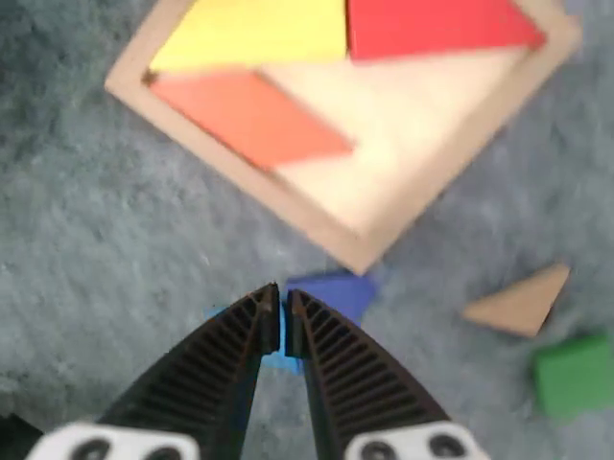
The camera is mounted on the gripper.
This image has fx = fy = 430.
depth from camera for point column 115, row 54
I need it in cm. No need to be exact. Number only.
Answer:
16
Tell me the distance from the camera to point column 447, row 264. I need it in cm. No need to be exact. Number only.
Answer:
19
i need the depth for point column 433, row 219
I need it in cm. No need to be exact. Number only.
Answer:
18
Estimate how far point column 433, row 219 lies from point column 447, row 264 in the physical scene. I need it in cm. No need to be exact. Number only.
Answer:
2
